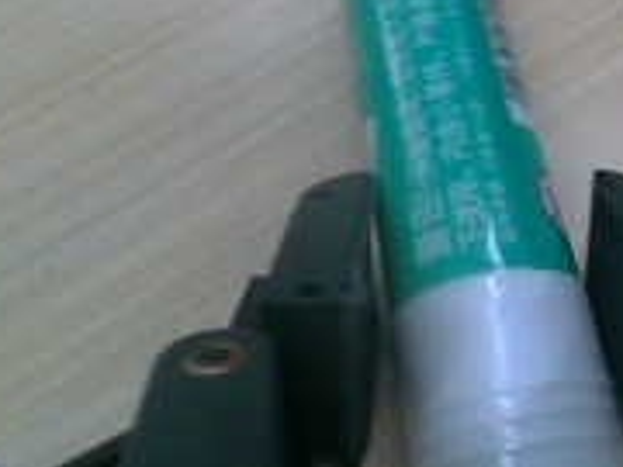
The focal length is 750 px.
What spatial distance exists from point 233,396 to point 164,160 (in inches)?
3.06

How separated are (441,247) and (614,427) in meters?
0.03

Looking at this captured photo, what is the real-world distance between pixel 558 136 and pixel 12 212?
0.10 metres

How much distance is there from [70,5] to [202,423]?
0.12 meters

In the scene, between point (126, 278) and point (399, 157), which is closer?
point (399, 157)

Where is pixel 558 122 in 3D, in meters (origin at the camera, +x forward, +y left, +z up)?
(0.126, -0.043, 0.019)

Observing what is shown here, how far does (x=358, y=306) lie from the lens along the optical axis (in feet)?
0.25

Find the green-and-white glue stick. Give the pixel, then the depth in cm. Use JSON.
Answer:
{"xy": [468, 195], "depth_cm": 8.7}

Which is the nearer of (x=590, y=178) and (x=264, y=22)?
(x=590, y=178)

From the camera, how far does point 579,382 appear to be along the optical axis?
0.08 m

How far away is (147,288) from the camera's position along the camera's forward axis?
0.424 ft

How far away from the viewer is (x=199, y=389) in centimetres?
6.9

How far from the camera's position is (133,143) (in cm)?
14.0

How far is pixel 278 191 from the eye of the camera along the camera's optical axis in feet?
0.43

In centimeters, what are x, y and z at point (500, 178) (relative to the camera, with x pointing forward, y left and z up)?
(8.7, -2.3, 0.7)

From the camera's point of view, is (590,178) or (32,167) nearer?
(590,178)

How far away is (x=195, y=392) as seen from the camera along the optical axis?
6.8 centimetres

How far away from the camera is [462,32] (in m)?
0.10
